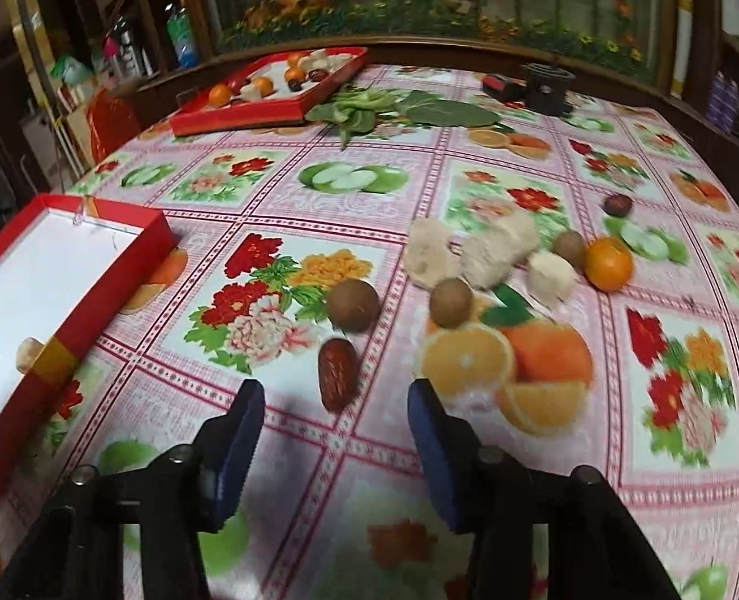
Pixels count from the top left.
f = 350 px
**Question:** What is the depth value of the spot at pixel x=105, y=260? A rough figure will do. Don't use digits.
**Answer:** Two hundred twelve millimetres

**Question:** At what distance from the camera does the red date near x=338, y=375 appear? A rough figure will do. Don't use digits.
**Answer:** One hundred thirty-seven millimetres

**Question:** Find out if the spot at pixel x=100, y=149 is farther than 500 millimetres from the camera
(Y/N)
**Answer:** Y

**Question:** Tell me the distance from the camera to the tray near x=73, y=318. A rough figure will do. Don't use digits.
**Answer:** One hundred forty-four millimetres

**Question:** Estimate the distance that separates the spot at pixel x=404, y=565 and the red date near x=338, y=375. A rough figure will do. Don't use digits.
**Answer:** Eighty millimetres

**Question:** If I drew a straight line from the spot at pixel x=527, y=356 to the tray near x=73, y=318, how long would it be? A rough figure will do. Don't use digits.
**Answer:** Two hundred forty-three millimetres

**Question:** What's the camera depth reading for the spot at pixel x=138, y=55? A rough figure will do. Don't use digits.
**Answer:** One thousand one hundred three millimetres

